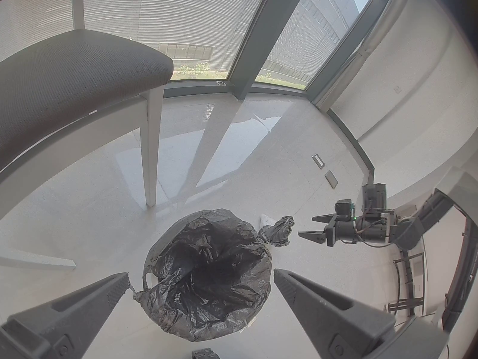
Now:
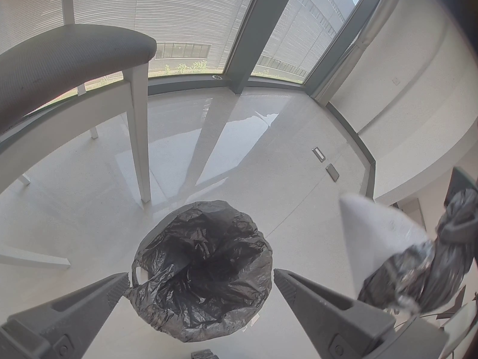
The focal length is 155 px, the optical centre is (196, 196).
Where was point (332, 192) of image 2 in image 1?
[331, 199]
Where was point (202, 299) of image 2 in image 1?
[205, 301]
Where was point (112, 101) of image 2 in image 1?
[129, 117]
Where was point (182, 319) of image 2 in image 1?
[190, 319]
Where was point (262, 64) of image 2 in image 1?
[264, 67]
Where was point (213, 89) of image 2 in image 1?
[216, 95]
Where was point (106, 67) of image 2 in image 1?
[128, 89]
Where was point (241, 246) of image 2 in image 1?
[243, 252]
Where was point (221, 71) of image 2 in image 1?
[225, 76]
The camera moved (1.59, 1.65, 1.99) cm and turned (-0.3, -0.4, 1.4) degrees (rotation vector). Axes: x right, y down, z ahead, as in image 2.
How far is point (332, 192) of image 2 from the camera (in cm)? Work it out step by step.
In image 1: (331, 199)
Lens distortion: too large to triangulate
Depth ≈ 80.0 cm
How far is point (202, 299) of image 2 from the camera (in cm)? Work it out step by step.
In image 1: (205, 301)
Lens distortion: too large to triangulate
Depth ≈ 28.3 cm
